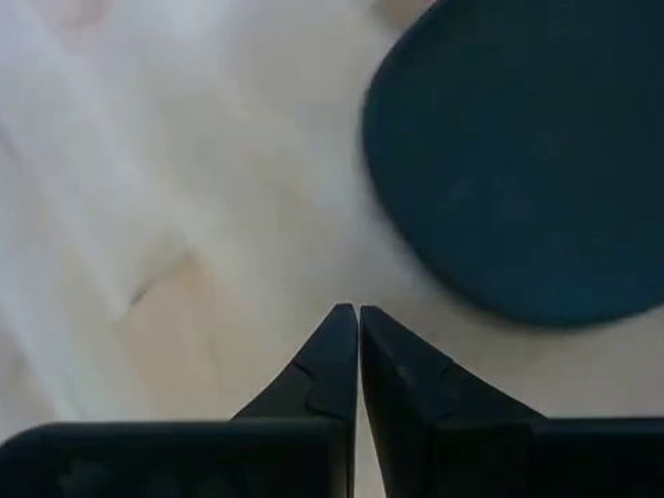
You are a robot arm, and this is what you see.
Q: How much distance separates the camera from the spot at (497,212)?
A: About 10.8 centimeters.
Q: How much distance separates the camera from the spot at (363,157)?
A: About 12.4 centimeters.
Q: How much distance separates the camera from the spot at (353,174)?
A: About 12.6 centimeters.
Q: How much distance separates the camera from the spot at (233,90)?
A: About 14.2 centimeters.
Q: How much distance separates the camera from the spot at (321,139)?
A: About 12.9 centimeters.
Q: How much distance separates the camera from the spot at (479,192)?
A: About 10.9 centimeters.
